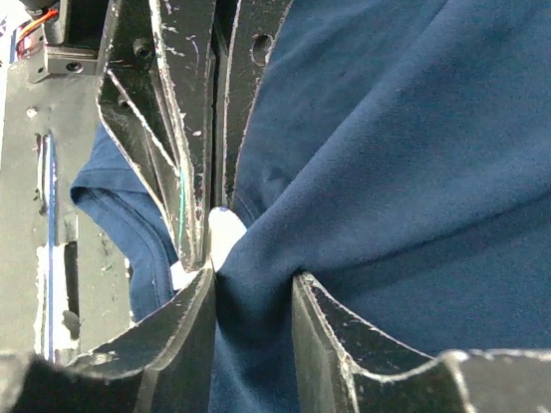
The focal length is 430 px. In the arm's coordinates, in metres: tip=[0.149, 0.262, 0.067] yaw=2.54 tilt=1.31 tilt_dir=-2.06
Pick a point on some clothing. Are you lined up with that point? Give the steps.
Clothing: pixel (460, 171)
Where the gripper would land if lowered vertically: (253, 275)
Offset right in the picture ≈ 0.075 m
Offset up in the picture ≈ 0.048 m
Picture right, in the arm's axes = (cos(yaw), sin(yaw)) = (cos(2.54), sin(2.54)) = (-0.824, 0.566)
Picture up, in the arm's axes = (-sin(yaw), cos(yaw)) = (-0.566, -0.824)
Move = offset right × picture right + offset up × picture up = 0.075 × (-0.824, 0.566) + 0.048 × (-0.566, -0.824) = (-0.089, 0.003) m
New position = tip + move = (0.149, 0.262) + (-0.089, 0.003) = (0.060, 0.265) m
Length of the move = √((-0.089)² + 0.003²) = 0.089 m
Lined up (within 0.02 m)? 0.089 ≥ 0.02, so no
